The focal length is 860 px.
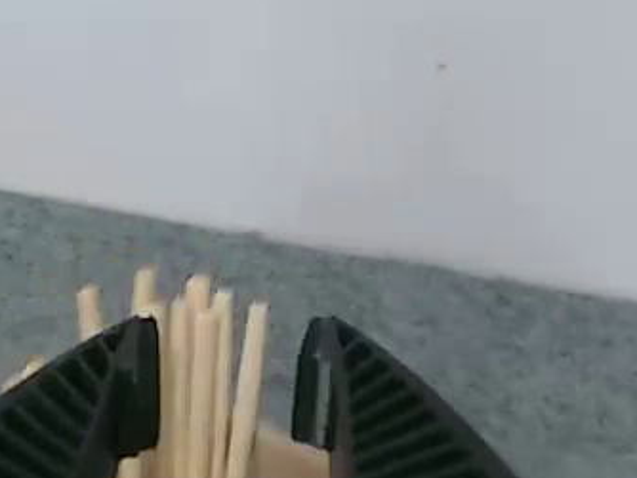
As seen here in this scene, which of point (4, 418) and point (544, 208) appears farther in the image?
point (544, 208)

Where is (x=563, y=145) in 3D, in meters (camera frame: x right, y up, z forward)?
(0.122, 0.047, 0.445)

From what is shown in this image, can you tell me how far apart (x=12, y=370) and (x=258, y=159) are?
0.166 m

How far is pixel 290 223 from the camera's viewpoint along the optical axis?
484 mm

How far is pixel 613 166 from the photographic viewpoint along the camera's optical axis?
45.3 centimetres

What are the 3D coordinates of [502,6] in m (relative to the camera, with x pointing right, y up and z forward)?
(0.082, 0.104, 0.388)

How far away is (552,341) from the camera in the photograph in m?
0.460

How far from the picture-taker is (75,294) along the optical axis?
41.7 centimetres

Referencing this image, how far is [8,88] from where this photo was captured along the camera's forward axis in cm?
43.1

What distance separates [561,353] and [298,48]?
20.4 centimetres

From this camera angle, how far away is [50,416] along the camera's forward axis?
100 mm

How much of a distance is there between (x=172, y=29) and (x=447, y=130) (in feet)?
0.482

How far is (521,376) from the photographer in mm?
442

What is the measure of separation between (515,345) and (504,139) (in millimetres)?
104

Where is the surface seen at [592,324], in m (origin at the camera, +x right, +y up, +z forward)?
(0.142, -0.044, 0.474)

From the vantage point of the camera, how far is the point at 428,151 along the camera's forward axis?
1.479 feet

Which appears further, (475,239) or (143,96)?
(475,239)

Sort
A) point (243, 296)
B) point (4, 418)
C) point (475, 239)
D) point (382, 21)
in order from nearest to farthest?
point (4, 418) → point (382, 21) → point (243, 296) → point (475, 239)

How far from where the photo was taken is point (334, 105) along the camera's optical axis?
0.432 meters

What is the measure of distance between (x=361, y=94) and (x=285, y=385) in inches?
5.76

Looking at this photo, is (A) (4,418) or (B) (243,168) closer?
(A) (4,418)

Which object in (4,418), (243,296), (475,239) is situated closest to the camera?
(4,418)

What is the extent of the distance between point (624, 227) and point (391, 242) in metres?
0.122
